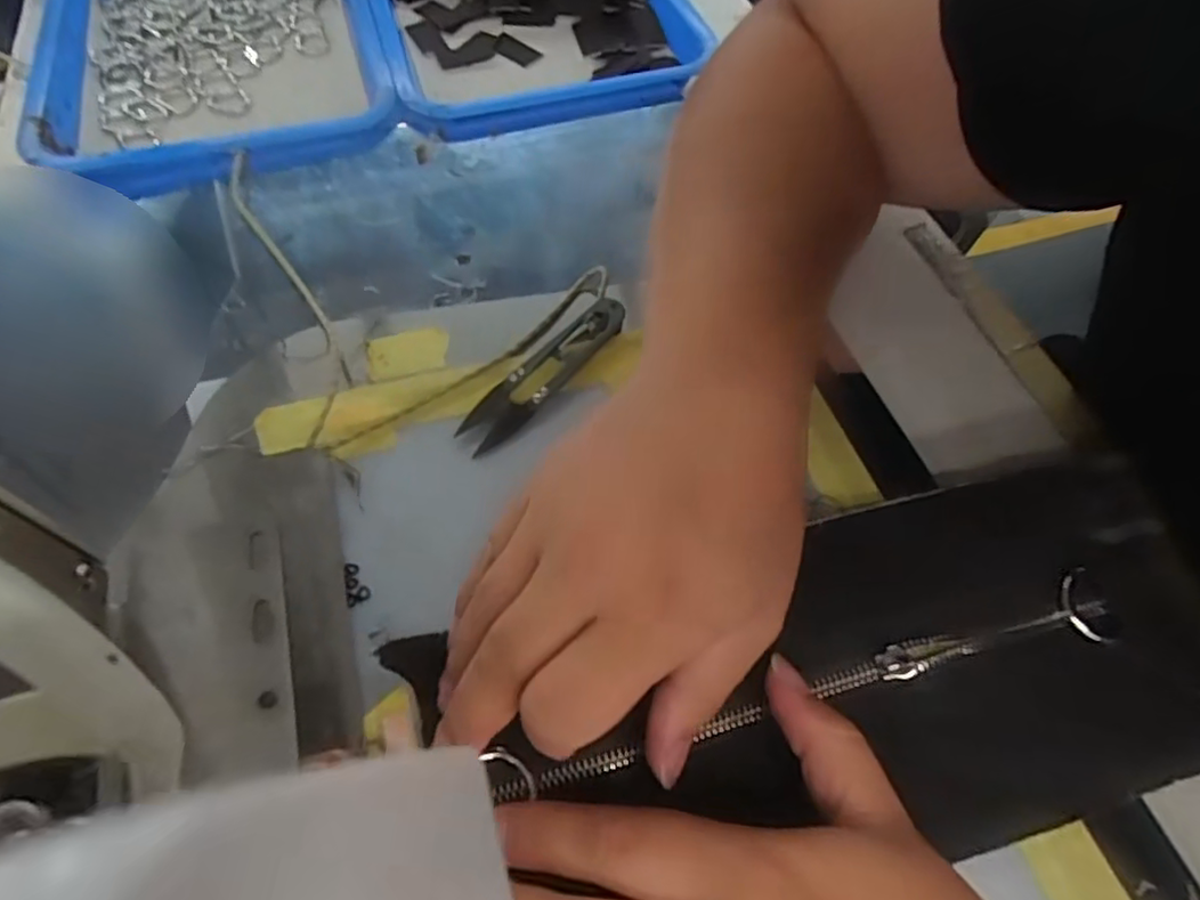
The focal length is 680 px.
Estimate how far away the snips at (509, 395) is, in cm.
32.4
